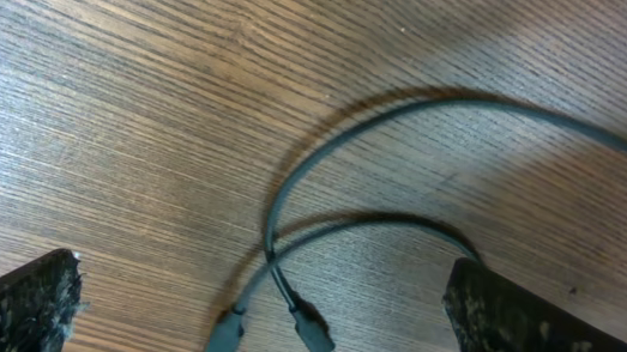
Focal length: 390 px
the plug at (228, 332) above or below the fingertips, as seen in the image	Below
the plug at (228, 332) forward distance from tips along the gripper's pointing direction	5.5 centimetres
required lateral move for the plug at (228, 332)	Left
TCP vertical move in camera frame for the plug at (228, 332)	Down
